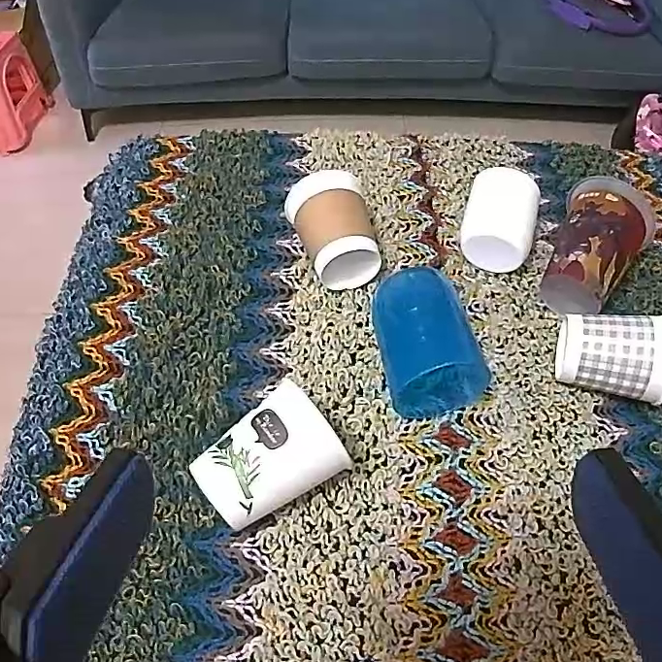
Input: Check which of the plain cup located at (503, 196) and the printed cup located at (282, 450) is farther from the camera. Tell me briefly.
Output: The plain cup, it's more distant.
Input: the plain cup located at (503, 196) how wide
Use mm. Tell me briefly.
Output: That'd be about 62 millimetres.
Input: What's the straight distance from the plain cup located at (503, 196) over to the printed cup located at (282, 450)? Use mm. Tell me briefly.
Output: Approximately 295 millimetres.
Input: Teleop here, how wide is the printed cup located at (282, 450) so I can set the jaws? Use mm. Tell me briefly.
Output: Around 56 millimetres, I'd say.
